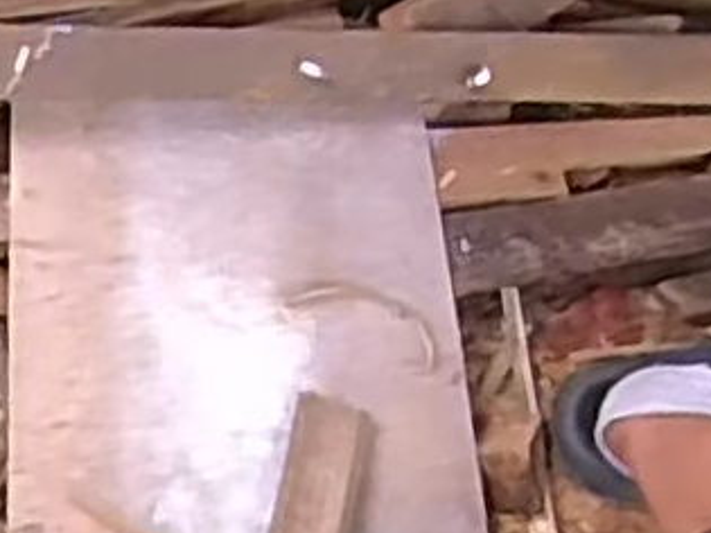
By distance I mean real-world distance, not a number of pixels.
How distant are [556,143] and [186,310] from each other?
0.978ft

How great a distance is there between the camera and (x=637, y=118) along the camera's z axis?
1058mm

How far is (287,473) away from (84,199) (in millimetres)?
220

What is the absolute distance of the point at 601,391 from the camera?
92.2cm

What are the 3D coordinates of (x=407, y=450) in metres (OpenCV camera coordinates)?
(0.030, 0.109, 0.881)

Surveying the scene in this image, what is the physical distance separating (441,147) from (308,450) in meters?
0.26

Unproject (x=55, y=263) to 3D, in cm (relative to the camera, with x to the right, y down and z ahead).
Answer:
(-18.6, -0.2, 89.3)

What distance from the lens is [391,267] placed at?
3.078ft

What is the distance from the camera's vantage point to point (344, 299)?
2.988ft

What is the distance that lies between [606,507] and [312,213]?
0.845 feet

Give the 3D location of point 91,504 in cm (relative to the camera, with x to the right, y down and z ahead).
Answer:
(-15.1, 13.7, 83.0)

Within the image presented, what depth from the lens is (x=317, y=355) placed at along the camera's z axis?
2.930 ft

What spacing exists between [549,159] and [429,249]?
0.13 m

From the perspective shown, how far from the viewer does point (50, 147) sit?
0.93m

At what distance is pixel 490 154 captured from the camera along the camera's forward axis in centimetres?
101.2

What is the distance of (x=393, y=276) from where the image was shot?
936 millimetres

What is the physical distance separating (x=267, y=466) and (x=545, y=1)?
395 mm

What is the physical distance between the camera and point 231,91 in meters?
0.96
